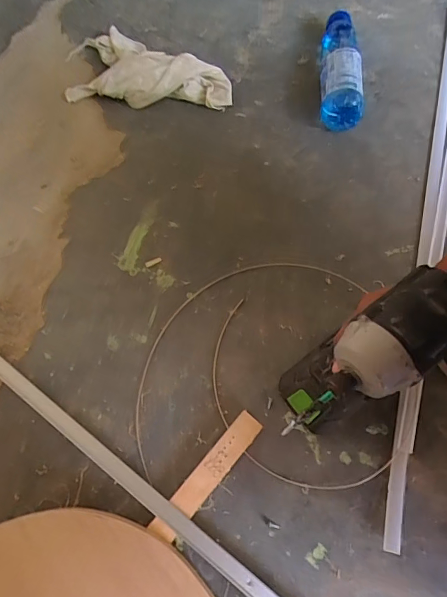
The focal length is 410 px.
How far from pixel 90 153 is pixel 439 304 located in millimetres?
529

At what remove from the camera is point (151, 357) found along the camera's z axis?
514 millimetres

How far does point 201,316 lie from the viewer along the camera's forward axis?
53.0 centimetres

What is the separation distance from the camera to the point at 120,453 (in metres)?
0.469

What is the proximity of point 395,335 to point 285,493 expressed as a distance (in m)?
0.267

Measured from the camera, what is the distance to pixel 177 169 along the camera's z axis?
604mm

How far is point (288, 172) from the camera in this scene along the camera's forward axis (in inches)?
24.35

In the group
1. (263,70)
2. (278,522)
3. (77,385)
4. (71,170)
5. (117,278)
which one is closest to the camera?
(278,522)

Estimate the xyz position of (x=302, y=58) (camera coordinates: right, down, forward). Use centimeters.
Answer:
(13.3, -40.6, 69.6)

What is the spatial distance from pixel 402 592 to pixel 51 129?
2.459 feet

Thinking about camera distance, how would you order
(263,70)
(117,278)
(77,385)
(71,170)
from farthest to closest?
1. (263,70)
2. (71,170)
3. (117,278)
4. (77,385)

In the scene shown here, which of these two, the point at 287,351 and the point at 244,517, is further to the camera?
the point at 287,351

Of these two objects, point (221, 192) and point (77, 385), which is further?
point (221, 192)

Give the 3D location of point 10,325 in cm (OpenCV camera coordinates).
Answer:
(-27.1, 3.5, 52.5)

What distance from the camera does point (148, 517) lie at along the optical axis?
0.432m

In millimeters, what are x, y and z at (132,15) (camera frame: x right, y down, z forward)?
(-161, -500, 727)

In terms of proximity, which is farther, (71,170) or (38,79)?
(38,79)

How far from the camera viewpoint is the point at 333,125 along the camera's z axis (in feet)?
2.042

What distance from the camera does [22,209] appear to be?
58.6cm

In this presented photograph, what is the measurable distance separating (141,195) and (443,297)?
43.1 centimetres

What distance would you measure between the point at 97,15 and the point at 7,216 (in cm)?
42.5

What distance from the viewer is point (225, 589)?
1.390 feet

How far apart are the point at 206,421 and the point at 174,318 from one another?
13.5 cm
